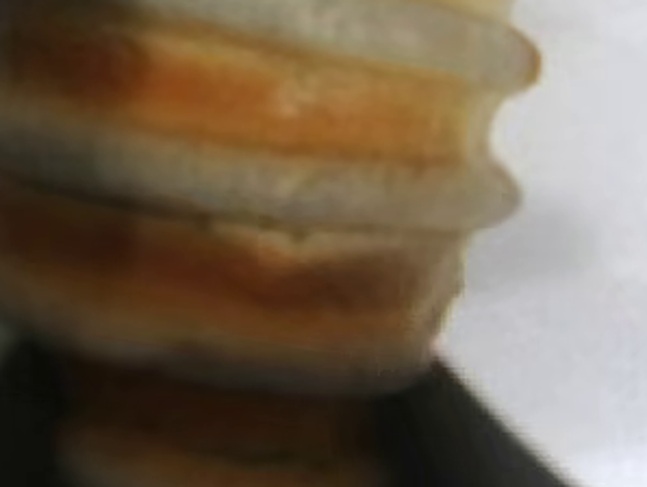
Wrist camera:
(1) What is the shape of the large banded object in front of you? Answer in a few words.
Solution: Rounded, with raised ridges around it
(2) Seen from the camera, which is farther off, point (574, 364) or point (11, 401)? Reply in plain English.
Solution: I'd go with point (574, 364).
(3) Determine the additional camera distance of point (593, 129) over point (285, 446). Reply in plain English.
Solution: Point (593, 129) sits 5.1 cm further back.
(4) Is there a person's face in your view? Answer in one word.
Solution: No
(5) How far is the spot at (244, 92) from where the picture was taken? Reply in plain English.
Solution: It's about 9.7 cm away.
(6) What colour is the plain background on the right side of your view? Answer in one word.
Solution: White
